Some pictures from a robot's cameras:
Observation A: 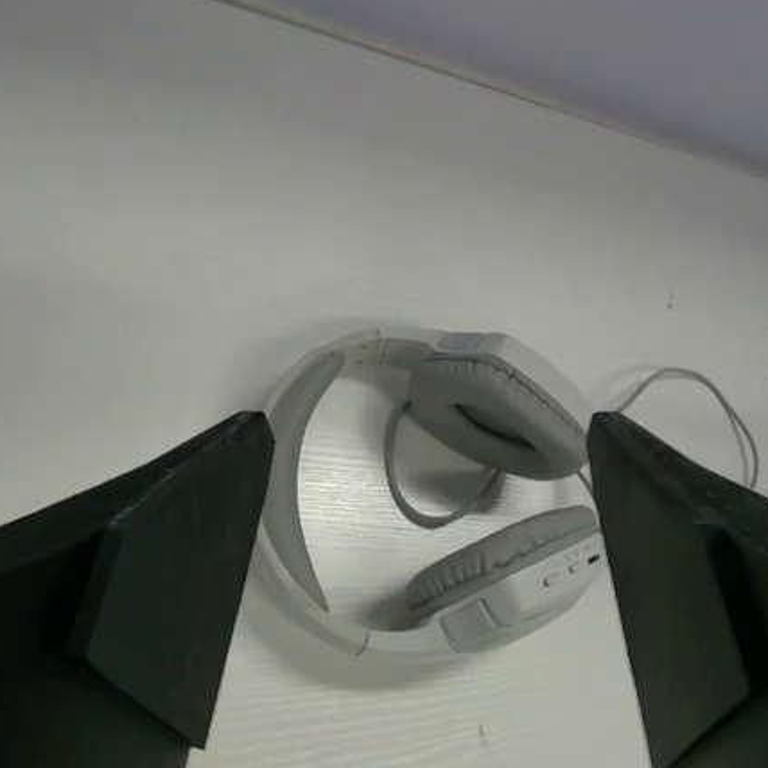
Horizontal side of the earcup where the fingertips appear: left
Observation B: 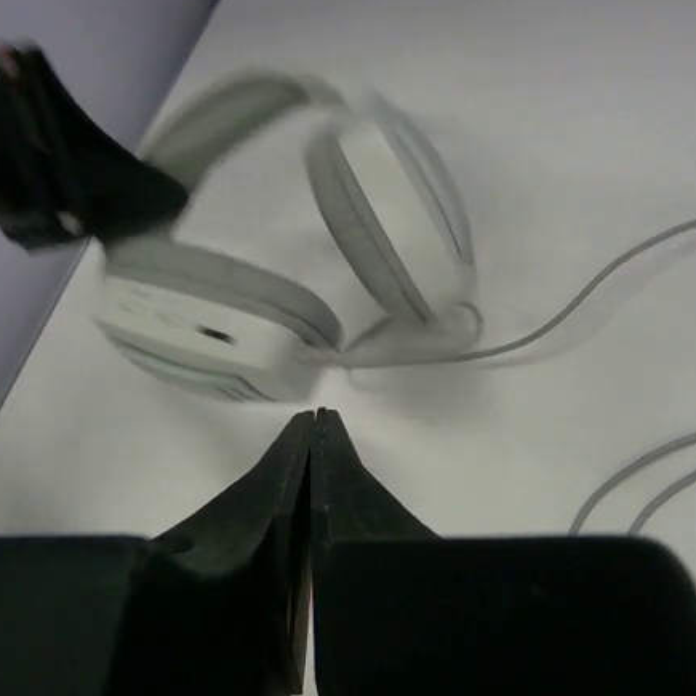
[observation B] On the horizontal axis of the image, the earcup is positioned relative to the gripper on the left.
